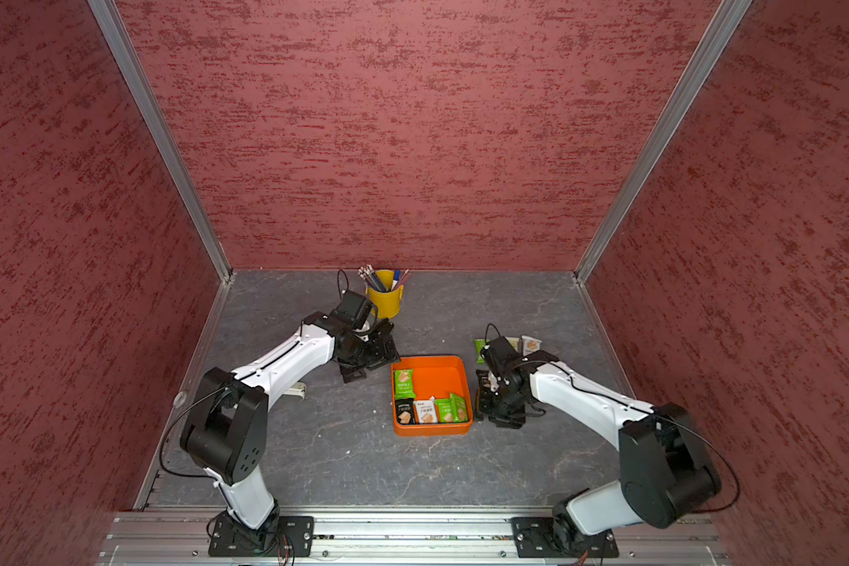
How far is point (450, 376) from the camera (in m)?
0.992
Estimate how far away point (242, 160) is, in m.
0.966
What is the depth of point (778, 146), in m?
0.648
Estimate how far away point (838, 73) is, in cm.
56.3
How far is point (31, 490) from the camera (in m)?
0.591
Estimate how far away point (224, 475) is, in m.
0.472
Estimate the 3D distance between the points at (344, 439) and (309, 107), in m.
0.781
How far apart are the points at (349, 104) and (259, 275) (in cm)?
62.2
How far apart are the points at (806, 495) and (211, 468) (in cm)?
91.7
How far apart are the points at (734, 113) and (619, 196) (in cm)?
31.1
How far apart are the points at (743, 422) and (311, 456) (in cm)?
87.2
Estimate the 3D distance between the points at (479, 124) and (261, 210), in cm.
63.9
